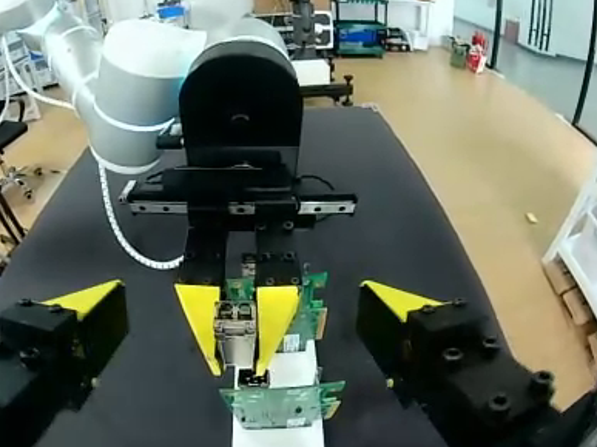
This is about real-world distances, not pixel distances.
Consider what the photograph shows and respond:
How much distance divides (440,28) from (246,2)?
8.858 ft

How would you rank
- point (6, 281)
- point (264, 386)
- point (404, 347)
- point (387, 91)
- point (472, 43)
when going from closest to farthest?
point (404, 347) → point (264, 386) → point (6, 281) → point (387, 91) → point (472, 43)

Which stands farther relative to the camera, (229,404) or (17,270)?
(17,270)

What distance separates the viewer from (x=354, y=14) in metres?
3.25

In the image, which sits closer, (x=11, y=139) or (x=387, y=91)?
(x=11, y=139)

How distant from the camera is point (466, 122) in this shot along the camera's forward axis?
221.9cm

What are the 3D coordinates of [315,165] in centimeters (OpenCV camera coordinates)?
(3.0, -9.9, 55.6)

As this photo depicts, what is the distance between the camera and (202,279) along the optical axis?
0.512 ft

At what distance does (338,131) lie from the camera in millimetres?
646

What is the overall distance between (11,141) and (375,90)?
2.80 metres

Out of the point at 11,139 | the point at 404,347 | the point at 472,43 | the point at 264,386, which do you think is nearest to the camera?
the point at 404,347

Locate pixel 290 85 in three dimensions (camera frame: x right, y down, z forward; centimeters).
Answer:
(-0.3, -6.9, 15.3)

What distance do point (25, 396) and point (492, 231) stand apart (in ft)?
5.66

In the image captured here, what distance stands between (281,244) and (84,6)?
3.94 meters

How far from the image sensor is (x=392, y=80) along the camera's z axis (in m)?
2.80

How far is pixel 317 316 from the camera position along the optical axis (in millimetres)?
248

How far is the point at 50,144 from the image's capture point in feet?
7.08

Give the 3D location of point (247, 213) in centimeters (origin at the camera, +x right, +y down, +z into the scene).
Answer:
(-2.9, -0.6, 18.5)

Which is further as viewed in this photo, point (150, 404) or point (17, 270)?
point (17, 270)

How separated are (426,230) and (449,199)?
1.34 metres

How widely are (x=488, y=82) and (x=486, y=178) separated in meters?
1.95

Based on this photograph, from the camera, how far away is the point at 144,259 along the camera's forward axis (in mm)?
390

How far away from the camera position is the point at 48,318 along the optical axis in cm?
6.1
